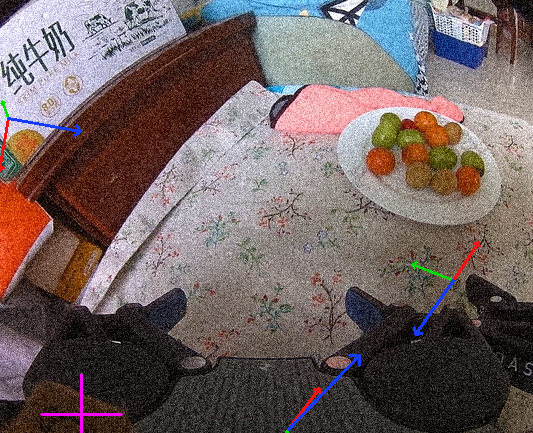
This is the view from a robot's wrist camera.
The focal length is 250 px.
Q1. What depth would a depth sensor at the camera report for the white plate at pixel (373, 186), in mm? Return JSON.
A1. {"result_mm": 227}

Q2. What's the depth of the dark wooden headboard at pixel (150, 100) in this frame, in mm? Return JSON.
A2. {"result_mm": 281}

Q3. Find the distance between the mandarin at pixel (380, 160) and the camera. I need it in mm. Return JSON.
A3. {"result_mm": 225}

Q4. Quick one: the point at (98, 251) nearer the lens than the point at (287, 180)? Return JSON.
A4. {"result": false}

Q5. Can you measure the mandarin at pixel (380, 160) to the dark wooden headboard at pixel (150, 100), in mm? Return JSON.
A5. {"result_mm": 300}

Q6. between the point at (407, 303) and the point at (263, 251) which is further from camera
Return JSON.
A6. {"result": "point at (263, 251)"}

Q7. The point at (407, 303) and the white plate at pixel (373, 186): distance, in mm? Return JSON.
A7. {"result_mm": 116}

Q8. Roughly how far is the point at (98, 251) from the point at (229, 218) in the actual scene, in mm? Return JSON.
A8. {"result_mm": 326}

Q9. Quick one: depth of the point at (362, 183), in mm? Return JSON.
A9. {"result_mm": 231}

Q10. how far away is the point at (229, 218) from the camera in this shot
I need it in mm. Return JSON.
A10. {"result_mm": 275}

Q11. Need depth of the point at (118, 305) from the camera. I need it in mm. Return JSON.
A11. {"result_mm": 253}

